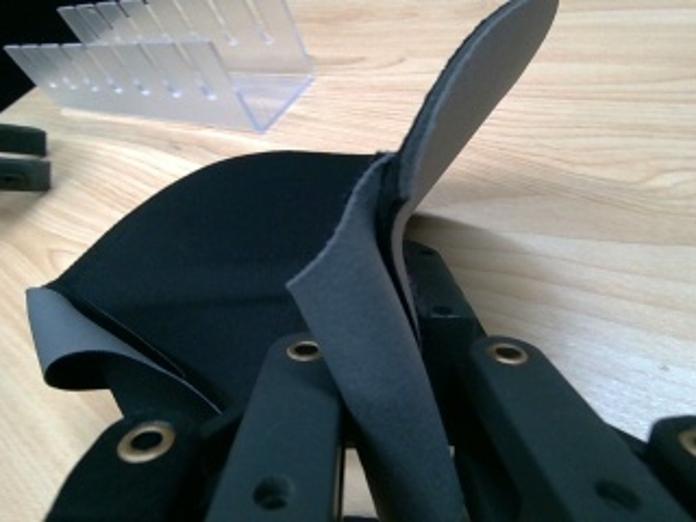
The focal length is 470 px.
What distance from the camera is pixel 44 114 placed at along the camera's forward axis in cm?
47.0

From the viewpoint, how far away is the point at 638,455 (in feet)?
0.202

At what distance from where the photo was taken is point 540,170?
0.214 m

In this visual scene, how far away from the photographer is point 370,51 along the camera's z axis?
1.093 ft

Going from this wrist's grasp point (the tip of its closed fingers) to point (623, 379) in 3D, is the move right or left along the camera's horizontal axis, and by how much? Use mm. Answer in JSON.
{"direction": "right", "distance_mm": 80}

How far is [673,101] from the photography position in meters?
0.215

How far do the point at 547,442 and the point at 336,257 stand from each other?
1.35 inches

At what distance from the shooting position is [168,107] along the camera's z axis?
1.141 feet

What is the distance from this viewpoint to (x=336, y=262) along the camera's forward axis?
0.208 ft

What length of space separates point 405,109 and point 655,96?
0.123 meters

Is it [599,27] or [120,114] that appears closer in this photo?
[599,27]

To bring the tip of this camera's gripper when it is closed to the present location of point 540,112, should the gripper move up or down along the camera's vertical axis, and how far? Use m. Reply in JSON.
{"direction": "up", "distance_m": 0.081}

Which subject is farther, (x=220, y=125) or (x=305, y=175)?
(x=220, y=125)

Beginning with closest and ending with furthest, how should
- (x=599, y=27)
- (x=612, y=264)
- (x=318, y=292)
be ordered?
(x=318, y=292) → (x=612, y=264) → (x=599, y=27)

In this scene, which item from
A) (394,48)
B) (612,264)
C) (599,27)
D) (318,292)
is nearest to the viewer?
(318,292)

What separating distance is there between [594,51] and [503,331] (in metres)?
0.178

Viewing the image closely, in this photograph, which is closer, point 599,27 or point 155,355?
point 155,355

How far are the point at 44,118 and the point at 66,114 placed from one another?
3.2 cm

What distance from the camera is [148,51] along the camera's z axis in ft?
0.991

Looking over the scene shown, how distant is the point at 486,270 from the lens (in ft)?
0.626

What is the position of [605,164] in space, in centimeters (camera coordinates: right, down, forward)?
(11.1, -4.2, 20.4)

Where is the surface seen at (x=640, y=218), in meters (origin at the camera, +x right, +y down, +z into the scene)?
(0.113, -0.016, 0.183)

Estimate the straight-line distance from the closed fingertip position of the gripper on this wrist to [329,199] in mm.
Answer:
120

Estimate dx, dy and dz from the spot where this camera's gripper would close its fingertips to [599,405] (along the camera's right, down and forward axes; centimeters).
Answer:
(7.1, 3.9, 3.5)

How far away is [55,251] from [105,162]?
0.291 feet

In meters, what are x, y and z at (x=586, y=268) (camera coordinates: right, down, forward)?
(0.089, 0.003, 0.178)

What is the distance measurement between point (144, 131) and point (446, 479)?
1.226 ft
